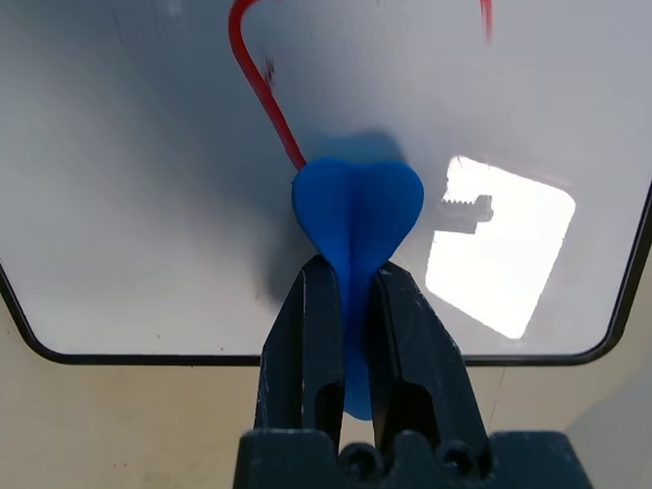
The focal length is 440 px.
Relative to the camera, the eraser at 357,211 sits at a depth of 0.113 m.
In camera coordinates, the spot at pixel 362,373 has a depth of 0.115 m.
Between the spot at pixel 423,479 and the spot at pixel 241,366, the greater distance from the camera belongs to the spot at pixel 241,366.
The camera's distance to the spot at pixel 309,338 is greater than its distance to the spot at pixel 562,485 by 0.025 m.
